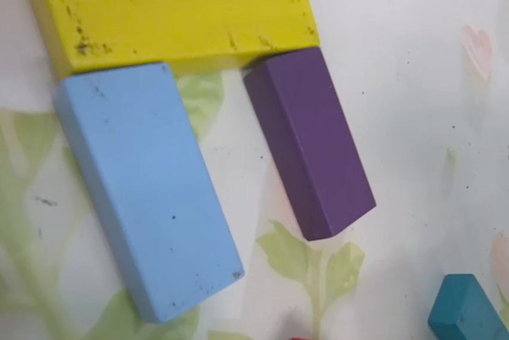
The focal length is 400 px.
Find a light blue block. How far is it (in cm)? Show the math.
Position in the image: (122, 113)
Edges: (95, 207), (204, 166)
Size in pixels = sqrt((204 - 95)^2 + (207 - 166)^2) = 116 px
Real size ≈ 3.0 cm
Depth = focal length * real size / size in pixels = 400 * 3.0 / 116 = 10.3 cm
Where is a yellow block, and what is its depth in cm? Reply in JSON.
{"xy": [126, 7], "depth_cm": 10.6}
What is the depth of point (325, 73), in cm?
14.7
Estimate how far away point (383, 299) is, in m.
0.17
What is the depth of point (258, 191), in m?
0.14
